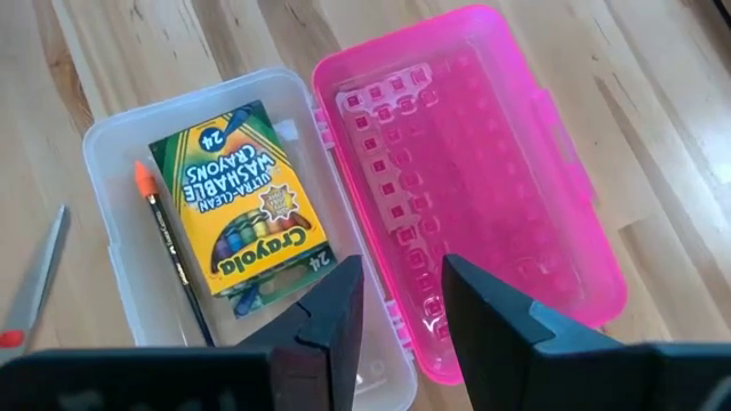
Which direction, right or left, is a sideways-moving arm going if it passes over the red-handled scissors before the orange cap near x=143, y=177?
right
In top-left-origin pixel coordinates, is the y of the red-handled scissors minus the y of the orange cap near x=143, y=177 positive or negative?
positive
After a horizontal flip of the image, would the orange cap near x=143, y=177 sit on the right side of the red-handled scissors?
no
